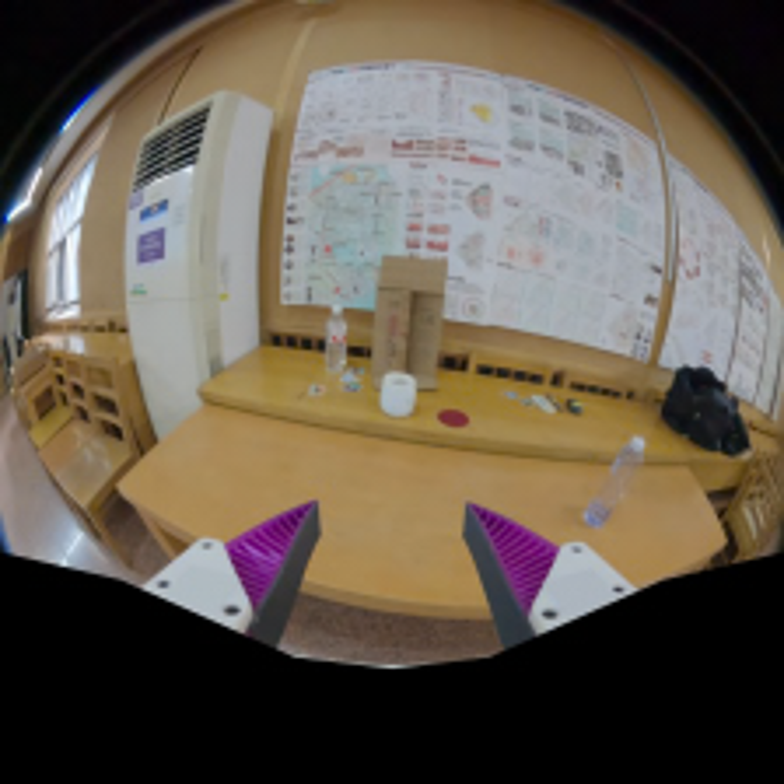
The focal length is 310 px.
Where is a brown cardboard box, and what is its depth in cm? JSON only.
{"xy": [411, 302], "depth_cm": 98.6}
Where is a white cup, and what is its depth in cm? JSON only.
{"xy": [397, 390], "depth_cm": 78.2}
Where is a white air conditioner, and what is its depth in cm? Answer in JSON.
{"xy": [194, 208], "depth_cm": 67.4}
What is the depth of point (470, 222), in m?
0.967
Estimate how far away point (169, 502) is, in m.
0.497
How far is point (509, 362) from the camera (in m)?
1.159
